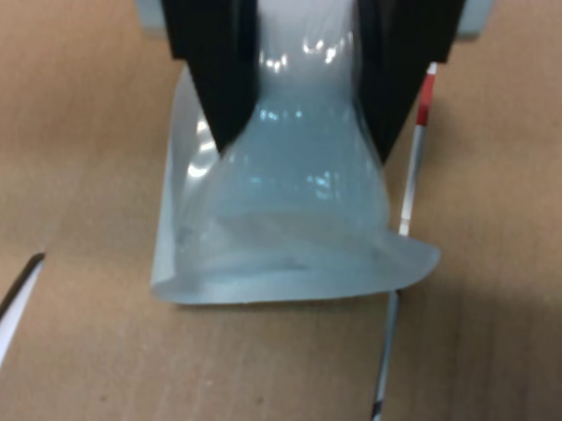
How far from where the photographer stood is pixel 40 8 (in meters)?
0.16

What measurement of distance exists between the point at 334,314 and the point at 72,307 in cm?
5.4

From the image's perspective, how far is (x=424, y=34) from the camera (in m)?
0.09

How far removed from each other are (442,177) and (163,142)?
0.06 metres

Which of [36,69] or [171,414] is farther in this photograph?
[36,69]

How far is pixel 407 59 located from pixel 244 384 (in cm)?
6.6

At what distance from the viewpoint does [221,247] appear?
0.11m

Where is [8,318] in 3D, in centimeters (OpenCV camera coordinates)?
(-5.6, 2.2, 12.0)

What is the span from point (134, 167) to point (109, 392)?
0.164 ft

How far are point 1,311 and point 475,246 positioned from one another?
0.10 m

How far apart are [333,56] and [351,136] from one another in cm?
1.6

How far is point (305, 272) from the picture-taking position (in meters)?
0.11

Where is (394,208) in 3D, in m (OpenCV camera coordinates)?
(0.024, 0.000, 0.123)

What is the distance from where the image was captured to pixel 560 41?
0.452 ft

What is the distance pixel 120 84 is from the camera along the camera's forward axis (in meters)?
0.14

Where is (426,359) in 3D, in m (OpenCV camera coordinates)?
(0.028, 0.028, 0.109)

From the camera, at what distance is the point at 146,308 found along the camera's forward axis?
4.67 inches

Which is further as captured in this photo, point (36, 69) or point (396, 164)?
point (36, 69)

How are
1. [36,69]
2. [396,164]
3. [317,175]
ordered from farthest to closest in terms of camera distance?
[36,69] → [396,164] → [317,175]

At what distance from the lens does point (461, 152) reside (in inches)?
5.01

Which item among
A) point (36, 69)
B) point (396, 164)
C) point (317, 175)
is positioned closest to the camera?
point (317, 175)

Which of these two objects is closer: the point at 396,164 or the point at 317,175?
the point at 317,175

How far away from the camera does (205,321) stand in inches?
4.57
